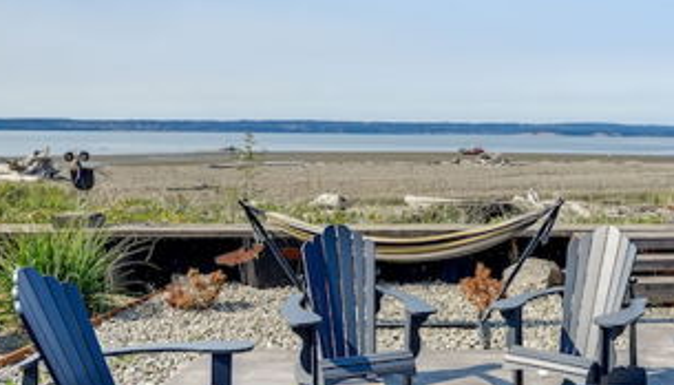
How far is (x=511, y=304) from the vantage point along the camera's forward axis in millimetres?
3756

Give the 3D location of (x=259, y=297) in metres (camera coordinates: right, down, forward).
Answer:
(-0.60, 0.88, 6.68)

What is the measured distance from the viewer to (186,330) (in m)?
5.68

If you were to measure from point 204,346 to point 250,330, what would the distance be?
2.49 meters

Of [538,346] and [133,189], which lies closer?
[538,346]

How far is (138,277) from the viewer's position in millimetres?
7386

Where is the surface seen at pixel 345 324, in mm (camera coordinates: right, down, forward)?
(68, 655, 3870)

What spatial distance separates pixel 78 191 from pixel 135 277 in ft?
22.5

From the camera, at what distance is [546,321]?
18.4 feet

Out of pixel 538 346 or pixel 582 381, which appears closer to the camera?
pixel 582 381

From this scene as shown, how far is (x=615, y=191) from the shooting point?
14.6m

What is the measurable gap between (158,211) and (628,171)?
1633 cm

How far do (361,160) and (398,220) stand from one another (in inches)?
787

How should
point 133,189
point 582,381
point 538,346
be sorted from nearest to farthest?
point 582,381 < point 538,346 < point 133,189

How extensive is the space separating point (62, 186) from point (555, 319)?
11.3 metres

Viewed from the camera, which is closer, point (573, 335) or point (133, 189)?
point (573, 335)

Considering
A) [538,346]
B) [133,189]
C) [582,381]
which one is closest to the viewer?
[582,381]

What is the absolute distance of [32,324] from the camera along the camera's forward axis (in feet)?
8.46

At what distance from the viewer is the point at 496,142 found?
60.8 m

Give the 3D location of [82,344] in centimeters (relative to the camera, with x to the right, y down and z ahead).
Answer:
(-83, 51, 281)

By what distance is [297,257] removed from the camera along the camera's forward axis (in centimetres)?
682

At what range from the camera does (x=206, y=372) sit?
4.41 m

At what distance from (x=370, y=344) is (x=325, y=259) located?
0.49 m
